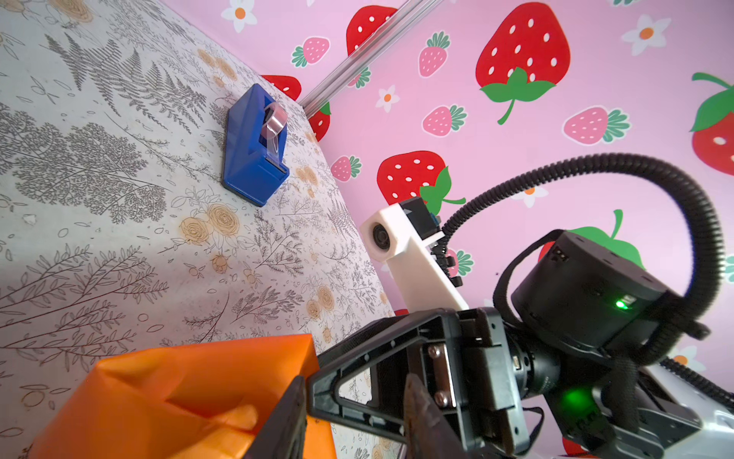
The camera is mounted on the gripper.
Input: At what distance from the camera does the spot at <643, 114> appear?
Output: 0.453 m
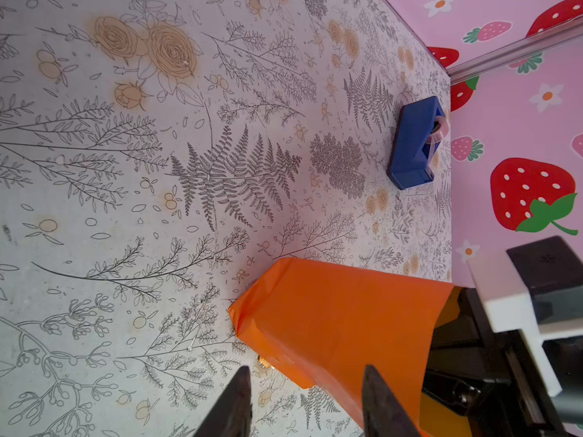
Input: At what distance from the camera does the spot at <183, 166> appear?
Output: 0.239 m
